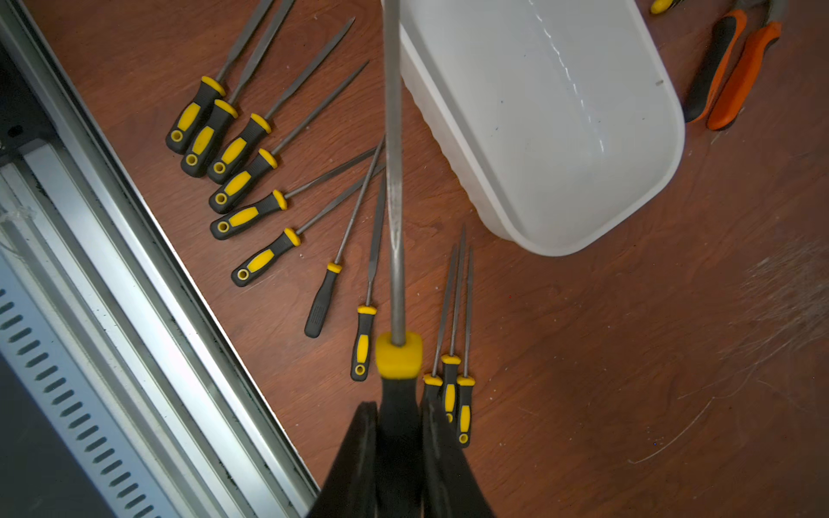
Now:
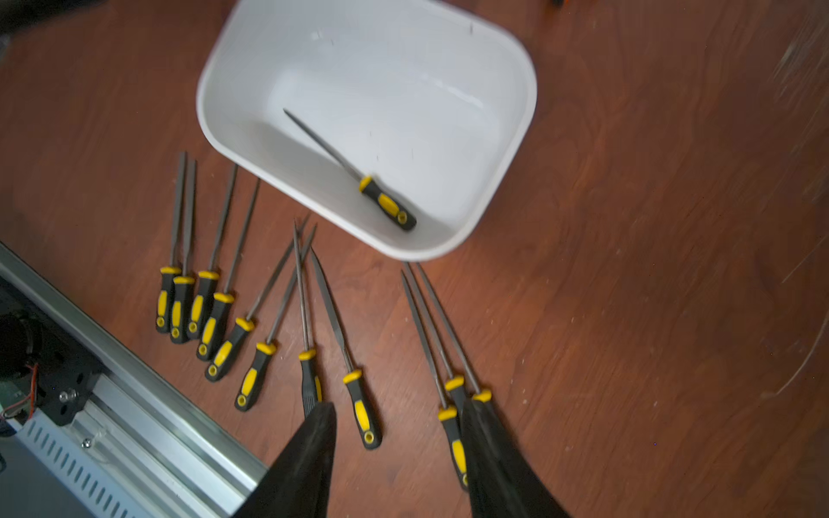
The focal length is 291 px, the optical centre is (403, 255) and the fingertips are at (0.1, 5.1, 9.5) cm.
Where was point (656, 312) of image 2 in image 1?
[605, 380]
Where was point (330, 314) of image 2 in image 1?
[373, 243]
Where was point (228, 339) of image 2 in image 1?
[255, 205]
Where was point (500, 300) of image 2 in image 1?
[516, 315]
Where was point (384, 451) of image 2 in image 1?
[360, 385]
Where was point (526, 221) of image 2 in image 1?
[567, 266]
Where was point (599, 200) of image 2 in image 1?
[619, 284]
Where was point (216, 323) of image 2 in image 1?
[249, 180]
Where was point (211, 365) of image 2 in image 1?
[224, 221]
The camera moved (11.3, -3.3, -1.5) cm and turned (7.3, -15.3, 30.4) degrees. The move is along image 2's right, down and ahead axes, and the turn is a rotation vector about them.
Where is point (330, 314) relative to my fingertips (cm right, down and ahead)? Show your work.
Same point in image 1: (373, 243)
Lens distortion: small
Without the rotation = (373, 243) rotated by (-7.3, 15.3, -30.4) degrees = (456, 275)
Shift in x = 456 - 330 = 126 px
Pixels from centre = 456 - 403 = 53 px
Depth = (focal length * move right - pixels from centre * move ahead) / shift = (291 * 11.3 - 53 * (-1.5)) / 126 = (3288.3 - (-79.5)) / 126 = 3367.8 / 126 = 26.7 cm
Right of the camera: about -6.7 cm
Down from the camera: about 5.0 cm
From the fingertips = (right, down, depth) - fingertips = (-6.7, 5.0, 26.7) - (0.1, 5.1, 9.5) = (-6.8, -0.1, 17.2) cm
Between the fingers? no
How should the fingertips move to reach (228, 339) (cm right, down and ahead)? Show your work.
Same point in image 1: (255, 205)
Lens distortion: small
Without the rotation = (255, 205) rotated by (-7.3, 15.3, -30.4) degrees = (345, 299)
Shift in x = 345 - 228 = 117 px
Pixels from centre = 345 - 403 = -58 px
Depth = (focal length * move right - pixels from centre * move ahead) / shift = (291 * 11.3 - (-58) * (-1.5)) / 117 = (3288.3 - 87) / 117 = 3201.3 / 117 = 27.4 cm
Right of the camera: about -16.5 cm
Down from the camera: about 7.4 cm
From the fingertips = (right, down, depth) - fingertips = (-16.5, 7.4, 27.4) - (0.1, 5.1, 9.5) = (-16.6, 2.3, 17.9) cm
Between the fingers? no
